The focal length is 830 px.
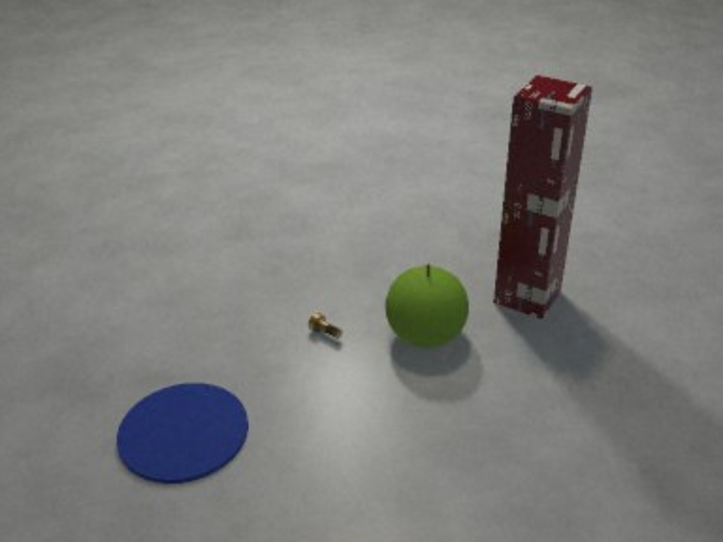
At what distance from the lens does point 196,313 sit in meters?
0.690

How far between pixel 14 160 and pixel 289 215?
329 mm

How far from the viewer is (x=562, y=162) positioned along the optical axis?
59.0cm

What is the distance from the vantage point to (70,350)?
65.5 cm

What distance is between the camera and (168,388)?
61.4 centimetres

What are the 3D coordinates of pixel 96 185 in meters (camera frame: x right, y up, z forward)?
(-0.273, 0.089, 0.862)

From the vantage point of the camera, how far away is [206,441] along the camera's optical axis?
1.876ft

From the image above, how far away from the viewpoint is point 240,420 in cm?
58.7

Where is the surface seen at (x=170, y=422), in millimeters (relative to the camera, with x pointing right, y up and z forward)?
(-134, -106, 587)

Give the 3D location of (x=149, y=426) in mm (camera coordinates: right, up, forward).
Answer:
(-148, -109, 584)

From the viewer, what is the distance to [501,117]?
0.972m

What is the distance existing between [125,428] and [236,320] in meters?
0.135

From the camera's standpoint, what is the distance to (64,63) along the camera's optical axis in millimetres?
1127

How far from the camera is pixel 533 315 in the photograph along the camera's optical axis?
26.65 inches

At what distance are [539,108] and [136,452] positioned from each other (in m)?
0.363
